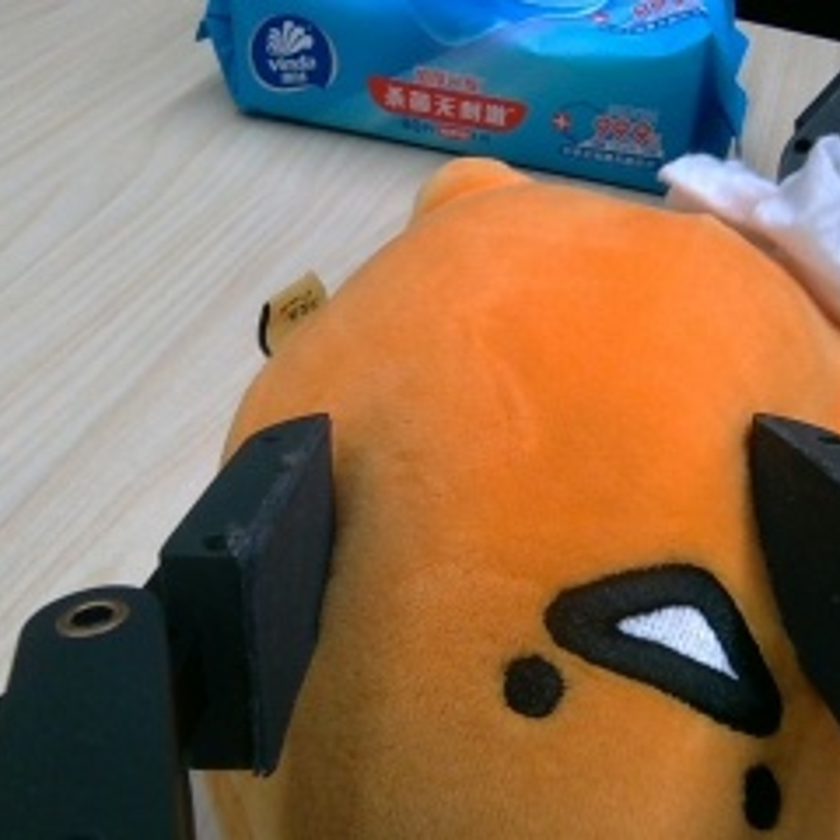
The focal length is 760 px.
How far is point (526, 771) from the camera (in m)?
0.074
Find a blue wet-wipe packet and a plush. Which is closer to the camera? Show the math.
Blue wet-wipe packet: at (582, 89), depth ≈ 27.1 cm
Plush: at (558, 691), depth ≈ 7.7 cm
Depths: 7.7 < 27.1
Answer: plush
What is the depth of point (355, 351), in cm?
9.7
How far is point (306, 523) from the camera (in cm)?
8.0
